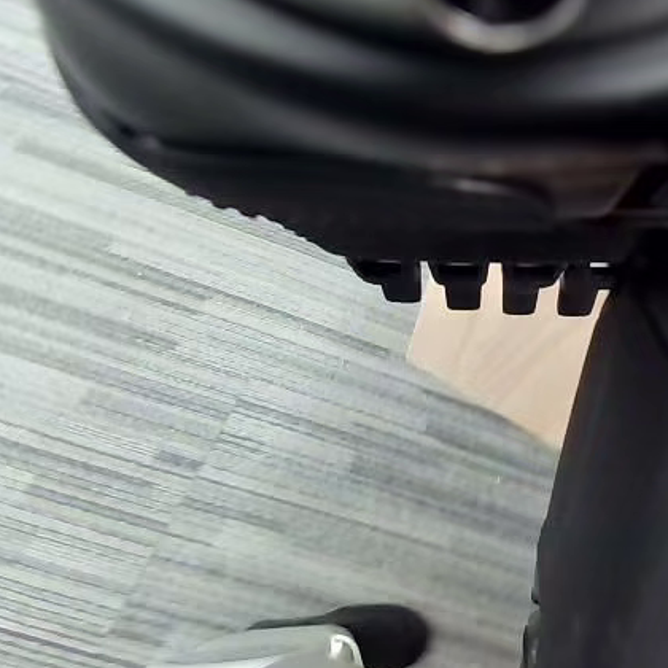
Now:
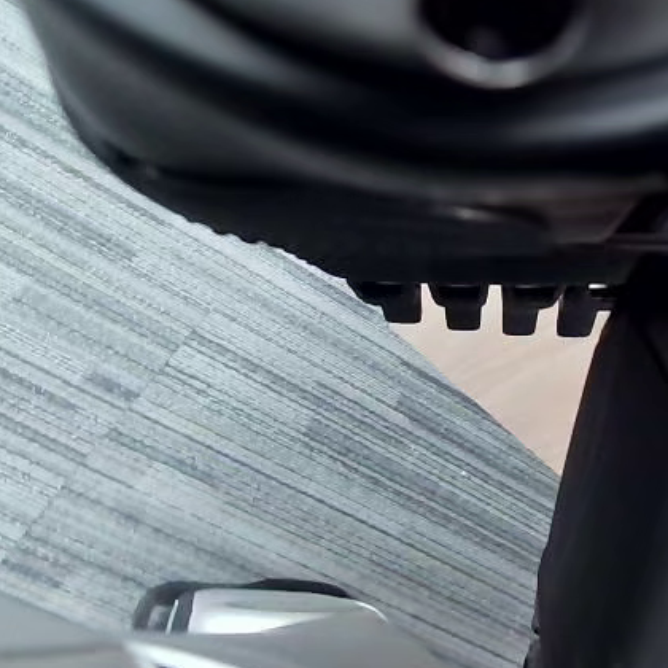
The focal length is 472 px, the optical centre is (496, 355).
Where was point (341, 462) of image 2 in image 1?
[387, 490]
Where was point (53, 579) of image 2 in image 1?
[155, 639]
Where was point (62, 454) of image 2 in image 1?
[147, 526]
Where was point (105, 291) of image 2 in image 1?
[158, 380]
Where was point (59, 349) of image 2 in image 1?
[128, 436]
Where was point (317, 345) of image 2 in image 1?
[346, 391]
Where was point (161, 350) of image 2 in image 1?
[214, 421]
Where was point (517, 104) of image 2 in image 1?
moved
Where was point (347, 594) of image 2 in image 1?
[413, 610]
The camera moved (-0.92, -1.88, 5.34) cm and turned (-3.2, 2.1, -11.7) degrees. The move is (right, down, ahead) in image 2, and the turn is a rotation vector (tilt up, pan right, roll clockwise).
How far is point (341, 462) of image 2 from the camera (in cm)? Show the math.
Same point in image 1: (387, 490)
Lens distortion: small
Without the rotation = (387, 490) rotated by (3.2, -2.1, 11.7) degrees = (348, 437)
Shift in y = 437 - 462 = -25 px
Pixels from centre = 437 - 355 = 82 px
Depth = (focal length * move down - pixels from centre * move ahead) / shift = (472 * (-1.88) - 82 * 5.34) / (-25) = (-887.36 - 437.88) / (-25) = -1325.24 / (-25) = 53.0 cm
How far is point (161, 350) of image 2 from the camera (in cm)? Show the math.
Same point in image 1: (214, 421)
Lens distortion: small
Without the rotation = (214, 421) rotated by (3.2, -2.1, 11.7) degrees = (186, 334)
Shift in x = 186 - 161 = 25 px
Pixels from centre = 186 - 496 = -310 px
Depth = (focal length * move right - pixels from centre * move ahead) / shift = (472 * (-0.92) - (-310) * 5.34) / 25 = (-434.24 - (-1655.4)) / 25 = 1221.16 / 25 = 48.8 cm
